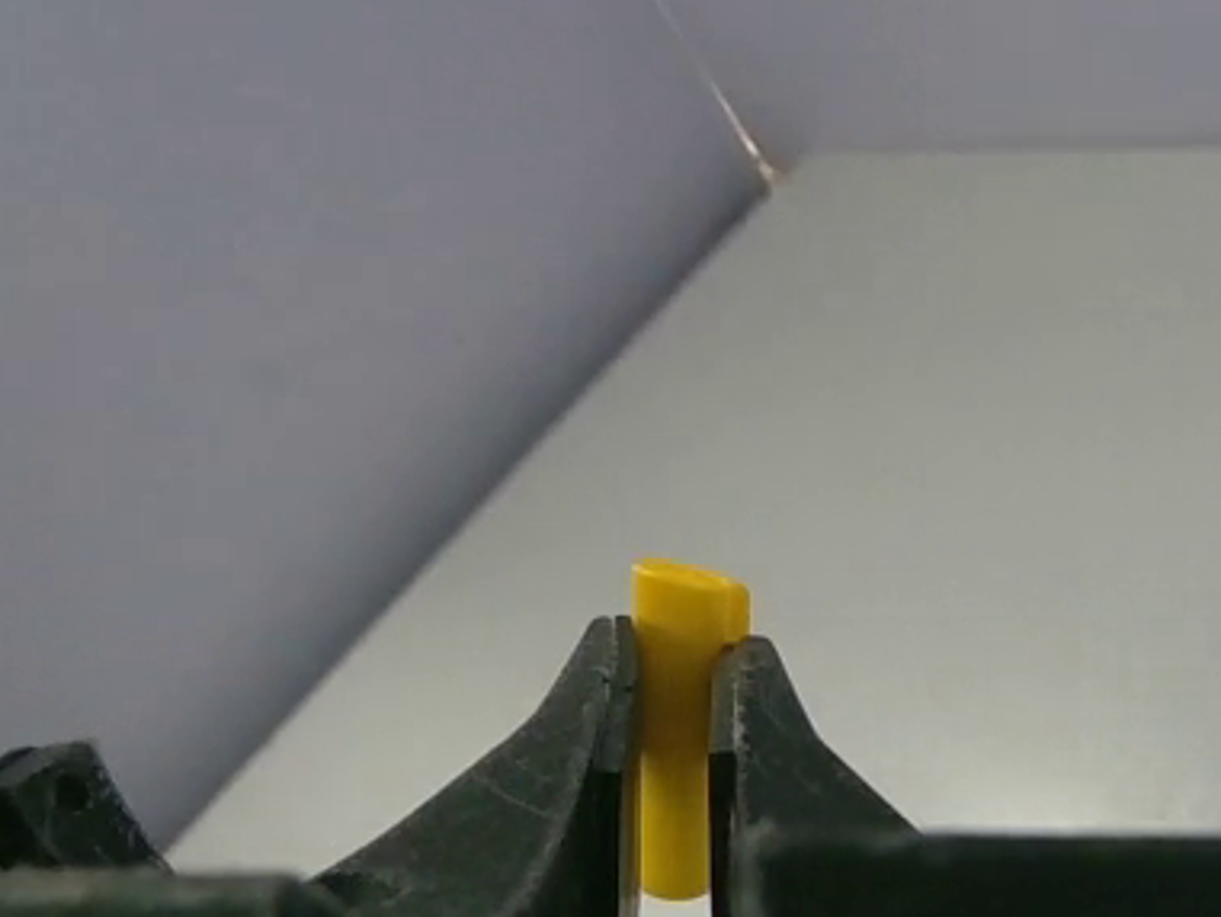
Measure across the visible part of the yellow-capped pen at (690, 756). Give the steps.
Physical span ≈ 3.5 cm
Edge pixels: (690, 569), (690, 896)
Span in the image = 896 - 569 = 327 px
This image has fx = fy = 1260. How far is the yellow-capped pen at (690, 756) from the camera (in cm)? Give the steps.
Depth = focal length · physical span / span in the image = 1260 · 3.5 / 327 = 13.5 cm
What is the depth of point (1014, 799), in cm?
47.9
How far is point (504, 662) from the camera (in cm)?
70.2
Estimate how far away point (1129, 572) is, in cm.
52.6
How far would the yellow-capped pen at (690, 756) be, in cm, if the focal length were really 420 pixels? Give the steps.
Depth = focal length · physical span / span in the image = 420 · 3.5 / 327 = 4.5 cm
